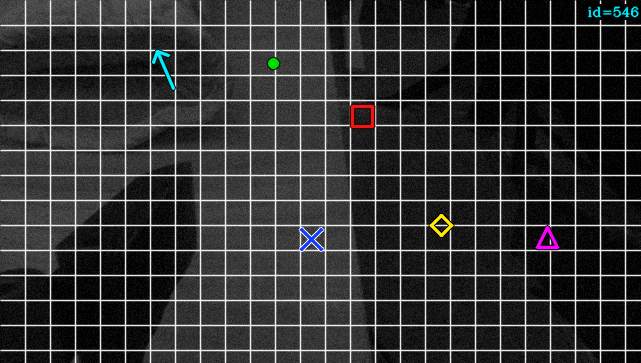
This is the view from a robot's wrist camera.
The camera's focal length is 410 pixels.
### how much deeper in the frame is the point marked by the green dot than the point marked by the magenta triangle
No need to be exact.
155 mm.

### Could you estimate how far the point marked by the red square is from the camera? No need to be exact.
1280 mm.

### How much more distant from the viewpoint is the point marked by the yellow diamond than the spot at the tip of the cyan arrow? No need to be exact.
865 mm.

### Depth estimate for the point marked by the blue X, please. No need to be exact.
154 mm.

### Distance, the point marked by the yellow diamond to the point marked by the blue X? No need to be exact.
912 mm.

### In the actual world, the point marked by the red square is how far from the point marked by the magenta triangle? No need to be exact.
1218 mm.

